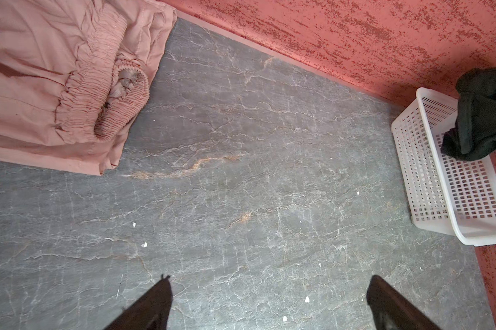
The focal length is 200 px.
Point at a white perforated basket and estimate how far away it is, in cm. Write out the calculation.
Position in the image: (465, 219)
Edge pixels: (405, 183), (488, 156)
Apparent span = sqrt((488 - 405)^2 + (183 - 156)^2) = 87 px
Actual span ≈ 22.7 cm
Depth = focal length * actual span / apparent span = 200 * 22.7 / 87 = 52.2 cm
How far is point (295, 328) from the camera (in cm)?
31.9
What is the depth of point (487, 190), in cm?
51.9
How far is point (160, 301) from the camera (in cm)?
8.5
